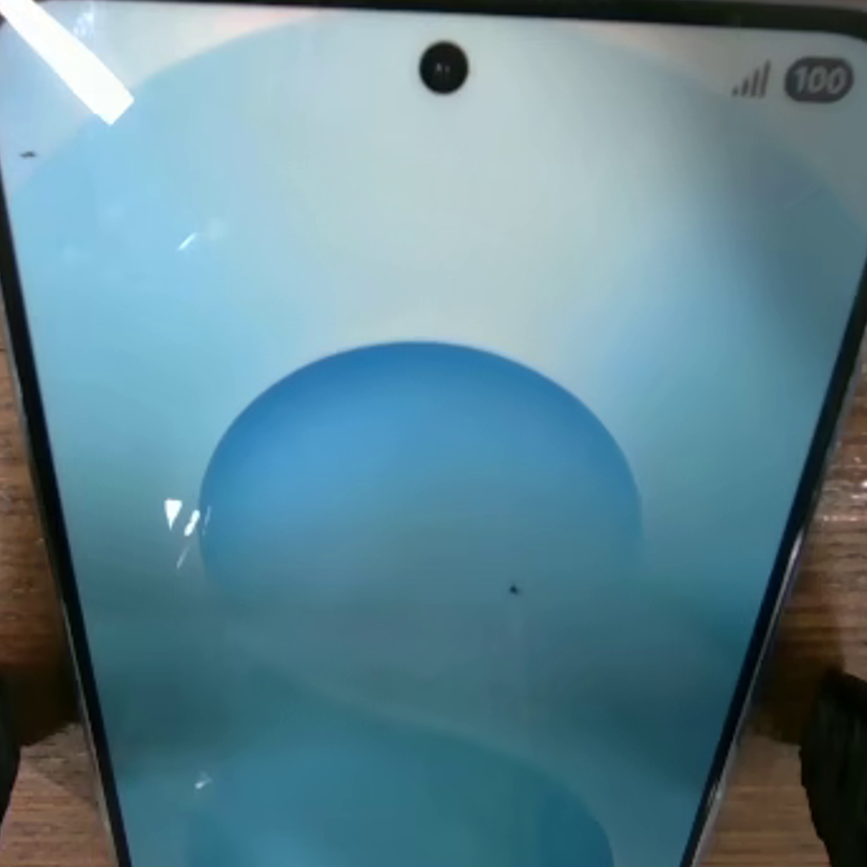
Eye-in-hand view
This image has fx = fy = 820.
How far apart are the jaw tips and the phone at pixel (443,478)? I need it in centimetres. 3.5 centimetres away.
